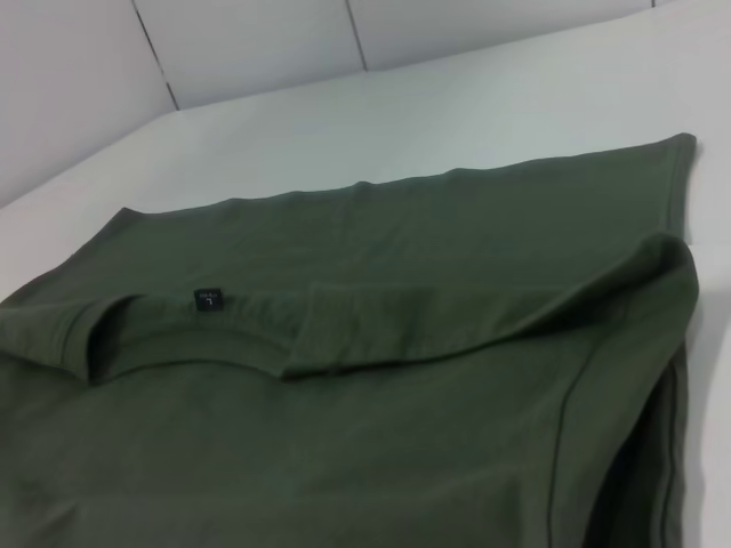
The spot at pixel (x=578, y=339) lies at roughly 0.317 metres from the camera.
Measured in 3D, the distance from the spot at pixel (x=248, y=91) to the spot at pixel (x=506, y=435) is 0.962 metres.
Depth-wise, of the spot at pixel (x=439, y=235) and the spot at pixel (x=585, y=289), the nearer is the spot at pixel (x=585, y=289).
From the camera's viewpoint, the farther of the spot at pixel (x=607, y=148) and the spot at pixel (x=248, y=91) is the spot at pixel (x=248, y=91).
